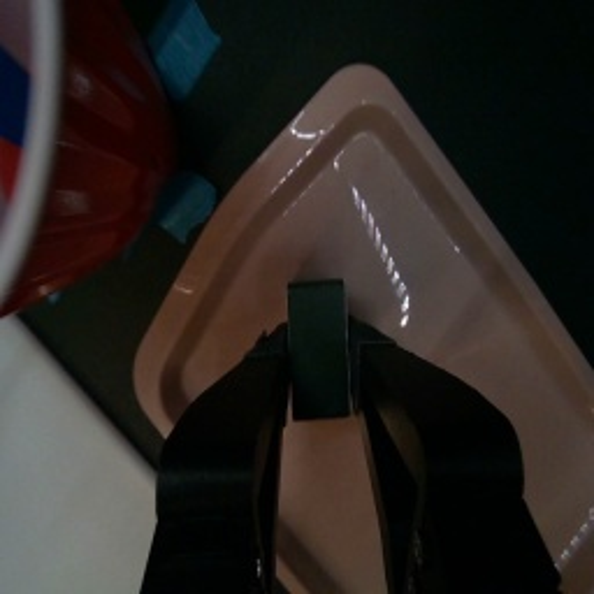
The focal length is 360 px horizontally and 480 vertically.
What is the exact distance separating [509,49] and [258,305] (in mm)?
139

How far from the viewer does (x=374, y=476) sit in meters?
0.111

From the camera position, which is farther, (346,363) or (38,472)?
(38,472)

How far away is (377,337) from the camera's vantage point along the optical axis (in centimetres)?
12.1

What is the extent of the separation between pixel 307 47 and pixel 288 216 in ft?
0.183

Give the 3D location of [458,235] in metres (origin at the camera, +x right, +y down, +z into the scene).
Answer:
(0.071, -0.021, 0.161)

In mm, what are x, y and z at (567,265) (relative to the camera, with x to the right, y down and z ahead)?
(123, -11, 165)

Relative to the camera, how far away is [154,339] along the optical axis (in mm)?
161

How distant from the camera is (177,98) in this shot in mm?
160

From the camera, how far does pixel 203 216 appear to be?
0.164 meters

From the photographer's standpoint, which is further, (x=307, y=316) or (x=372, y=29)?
(x=372, y=29)

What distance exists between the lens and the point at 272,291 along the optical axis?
0.166 meters

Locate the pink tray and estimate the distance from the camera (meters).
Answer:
(407, 233), 0.163 meters

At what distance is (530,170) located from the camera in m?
0.161

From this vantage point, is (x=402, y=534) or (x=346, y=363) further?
(x=346, y=363)

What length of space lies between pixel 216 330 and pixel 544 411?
6.17 inches

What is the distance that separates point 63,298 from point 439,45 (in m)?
0.191

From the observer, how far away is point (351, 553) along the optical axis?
17.7 centimetres
